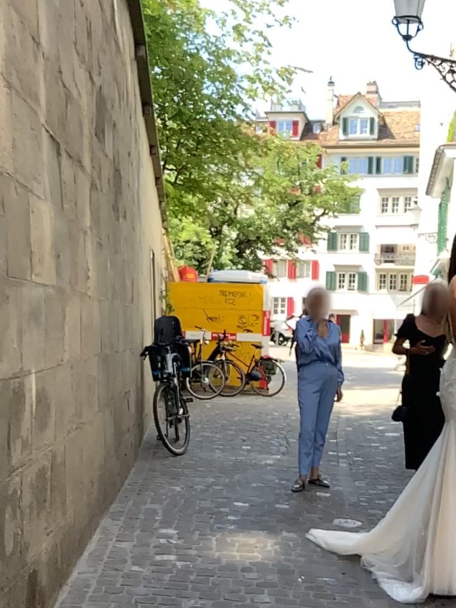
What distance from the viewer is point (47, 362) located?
12.5 ft

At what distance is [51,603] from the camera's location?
12.0ft

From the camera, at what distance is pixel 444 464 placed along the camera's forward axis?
4.31m

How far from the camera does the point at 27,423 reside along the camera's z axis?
3.40 metres

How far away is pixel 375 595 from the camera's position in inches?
161

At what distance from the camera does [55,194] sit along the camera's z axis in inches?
160

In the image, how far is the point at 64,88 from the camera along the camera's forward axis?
4.38 metres

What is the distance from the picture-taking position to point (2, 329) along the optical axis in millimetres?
3028

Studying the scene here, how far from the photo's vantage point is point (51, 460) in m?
3.85
